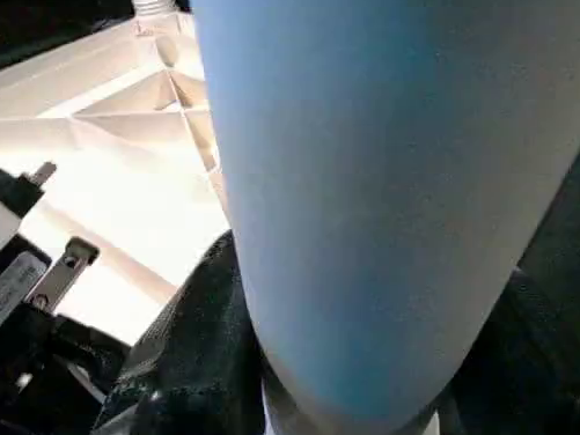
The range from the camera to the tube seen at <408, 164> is 4.4cm.
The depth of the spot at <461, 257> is 5.3cm.
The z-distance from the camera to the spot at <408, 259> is 5.2cm.
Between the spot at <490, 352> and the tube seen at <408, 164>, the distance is 4.8cm.
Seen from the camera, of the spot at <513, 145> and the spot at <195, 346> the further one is the spot at <195, 346>.
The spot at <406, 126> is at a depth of 4.1cm.
